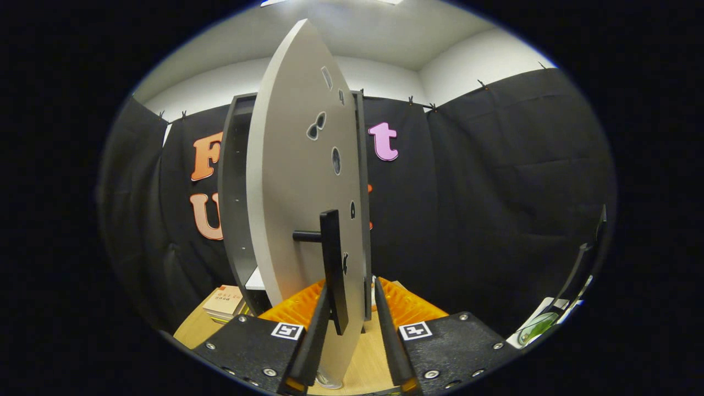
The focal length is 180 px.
Give me the depth of point (x=220, y=214). Answer: 34.6 cm
What's the depth to the shoe cabinet at (x=234, y=192)? Answer: 41.3 cm
Say the depth of point (x=410, y=80). Answer: 123.6 cm
distance point (x=509, y=223) and the shoe cabinet at (x=234, y=192) Answer: 102.9 cm
Give me the range from the camera to point (x=467, y=131). Answer: 74.2 cm
